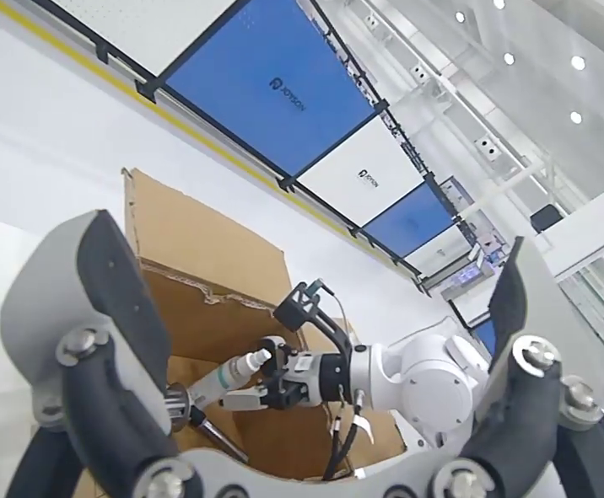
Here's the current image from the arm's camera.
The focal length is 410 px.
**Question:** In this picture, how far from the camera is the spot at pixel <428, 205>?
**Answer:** 4.66 metres

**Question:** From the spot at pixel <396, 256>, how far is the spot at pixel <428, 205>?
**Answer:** 1.02 metres

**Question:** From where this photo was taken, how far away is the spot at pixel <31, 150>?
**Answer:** 1.41 metres

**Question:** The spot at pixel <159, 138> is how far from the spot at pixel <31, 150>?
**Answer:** 0.89 metres

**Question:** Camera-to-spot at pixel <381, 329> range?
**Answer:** 3.56 metres

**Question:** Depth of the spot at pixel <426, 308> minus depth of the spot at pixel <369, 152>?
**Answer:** 2.02 metres

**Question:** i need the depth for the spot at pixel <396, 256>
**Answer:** 5.45 metres

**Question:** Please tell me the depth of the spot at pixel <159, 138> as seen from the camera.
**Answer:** 2.24 metres

